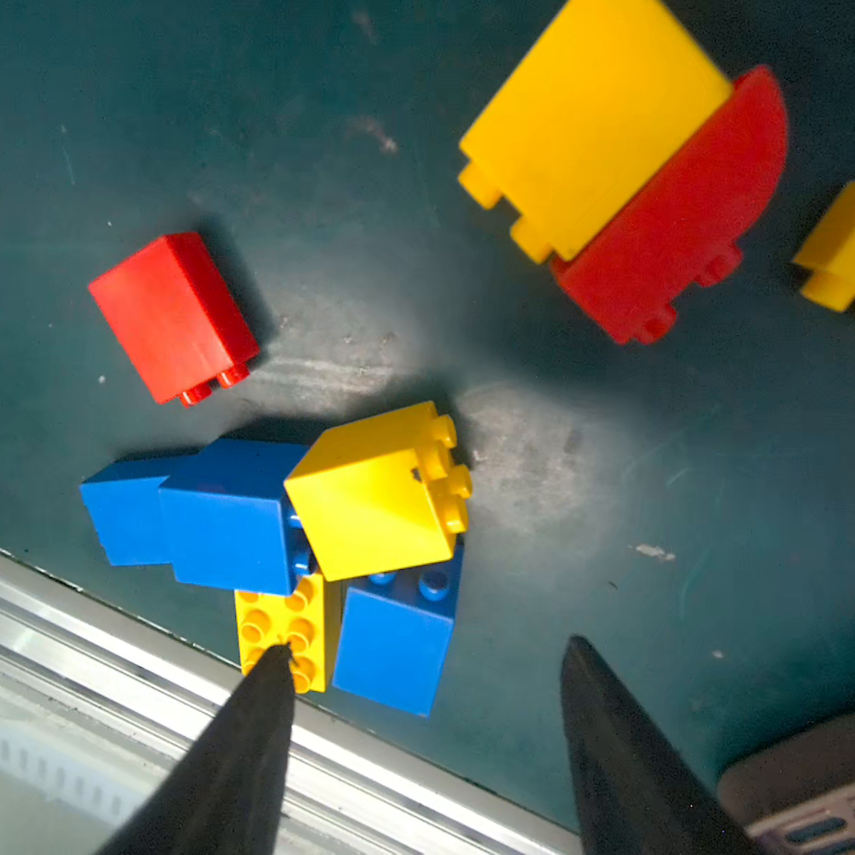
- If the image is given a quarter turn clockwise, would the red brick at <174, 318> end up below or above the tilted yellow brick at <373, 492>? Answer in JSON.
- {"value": "above"}
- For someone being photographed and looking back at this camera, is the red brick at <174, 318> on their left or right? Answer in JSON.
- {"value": "right"}
